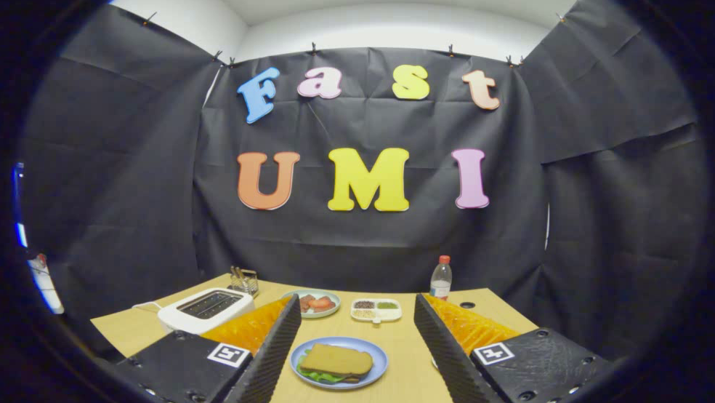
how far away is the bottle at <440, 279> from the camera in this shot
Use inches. I'd say 24.8 inches.
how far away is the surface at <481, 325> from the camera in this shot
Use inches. I'd say 3.5 inches.
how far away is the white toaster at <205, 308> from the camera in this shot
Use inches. I'd say 12.2 inches.
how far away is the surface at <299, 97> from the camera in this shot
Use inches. I'd say 42.4 inches.
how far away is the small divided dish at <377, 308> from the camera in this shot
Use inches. I'd say 26.8 inches.
